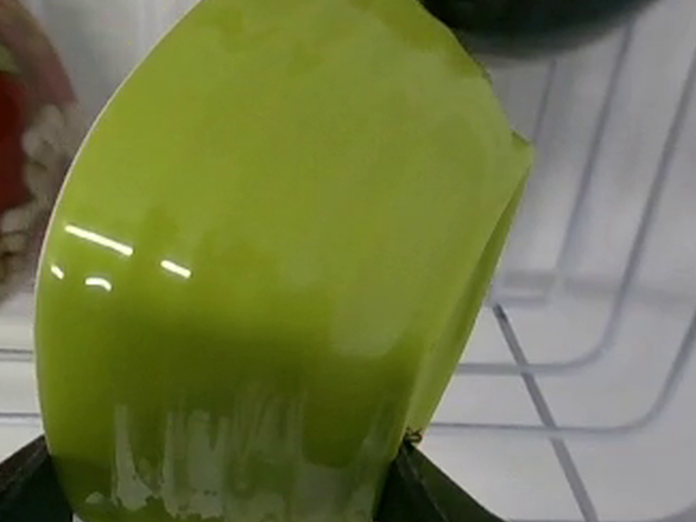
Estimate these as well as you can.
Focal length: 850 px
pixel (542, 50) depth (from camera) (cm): 22.1
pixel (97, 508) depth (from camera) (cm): 12.2
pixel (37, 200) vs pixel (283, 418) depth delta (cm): 9.8
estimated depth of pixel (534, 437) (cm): 35.2
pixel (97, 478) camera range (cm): 11.8
